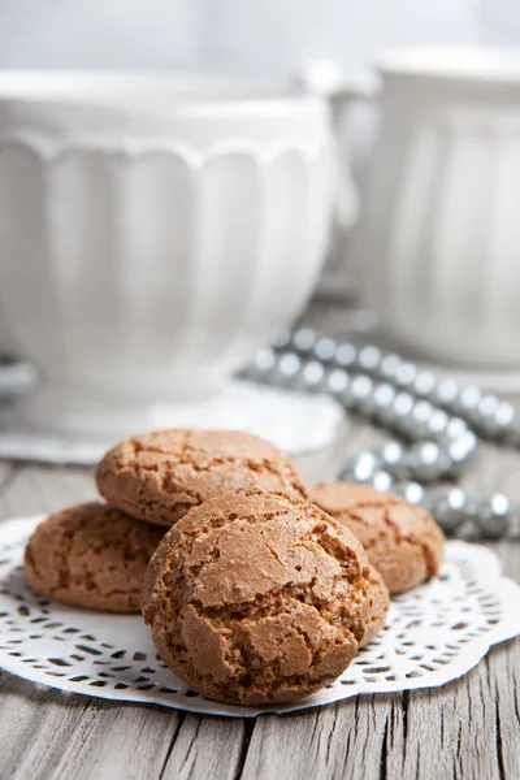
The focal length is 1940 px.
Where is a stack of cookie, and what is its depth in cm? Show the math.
Position in the image: (235, 559)
Endpoints: (40, 528), (430, 575)
Span in the image = √((430 - 40)² + (575 - 528)²) = 393 px
Real span ≈ 8.0 cm
Depth = focal length · real span / span in the image = 1940 · 8.0 / 393 = 39.5 cm
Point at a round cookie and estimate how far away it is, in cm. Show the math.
Position in the image: (258, 598)
Endpoints: (143, 601), (369, 596)
Span in the image = √((369 - 143)² + (601 - 596)²) = 226 px
Real span ≈ 4.5 cm
Depth = focal length · real span / span in the image = 1940 · 4.5 / 226 = 38.6 cm
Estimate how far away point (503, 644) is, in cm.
42.2
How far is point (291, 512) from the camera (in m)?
0.394
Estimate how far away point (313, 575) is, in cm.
38.6
